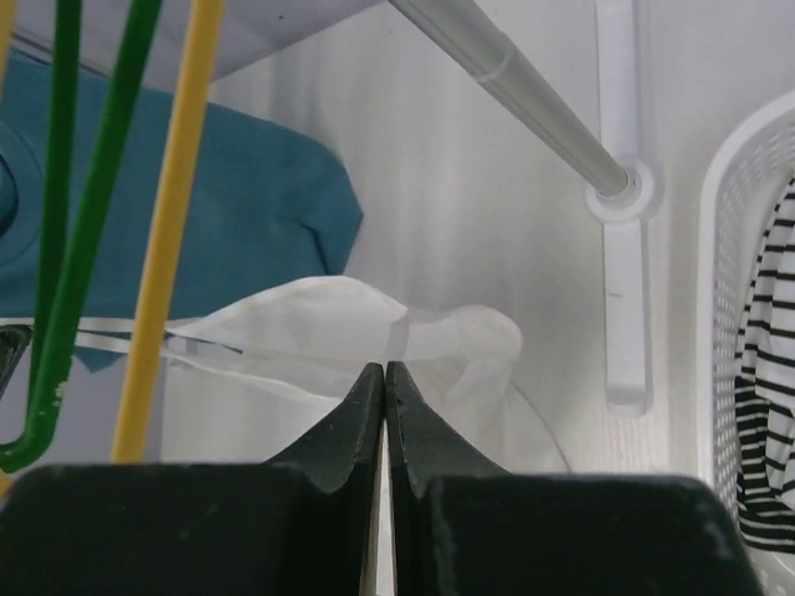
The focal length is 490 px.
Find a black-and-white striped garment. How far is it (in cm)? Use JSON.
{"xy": [765, 342], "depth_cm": 33.3}
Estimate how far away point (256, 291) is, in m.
0.535
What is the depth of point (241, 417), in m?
0.678
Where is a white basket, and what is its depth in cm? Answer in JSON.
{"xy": [752, 168], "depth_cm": 32.4}
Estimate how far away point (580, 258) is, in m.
0.441
